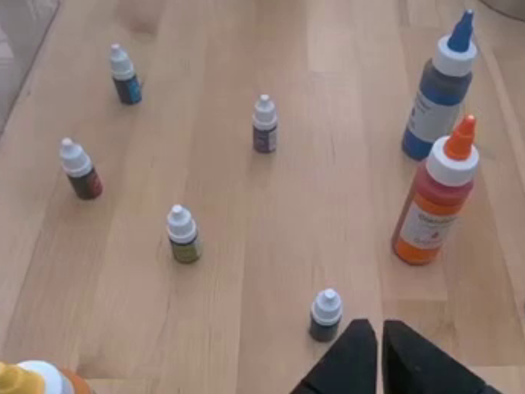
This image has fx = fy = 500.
Which half of the photo should I crop off to remove the small dark bottle near x=83, y=174, left or right?
Left
Starting above the small white-capped bottle near x=183, y=234, does the gripper need to move right in the image to reach the small dark bottle near x=83, y=174?
No
Picture a shutter sliding down over the image from the top. Which gets covered first: the small dark bottle near x=83, y=174 or the small white-capped bottle near x=183, y=234?
The small dark bottle
If you covered the half of the photo that doesn't show the small white-capped bottle near x=183, y=234, which half would stay visible, left or right?
Left
